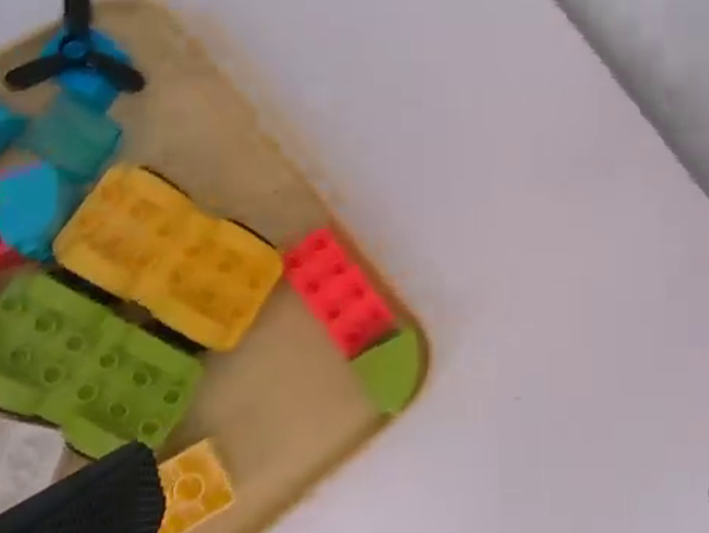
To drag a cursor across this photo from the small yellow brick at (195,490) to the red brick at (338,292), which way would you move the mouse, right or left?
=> right
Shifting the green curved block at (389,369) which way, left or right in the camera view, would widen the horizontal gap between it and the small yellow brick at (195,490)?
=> right
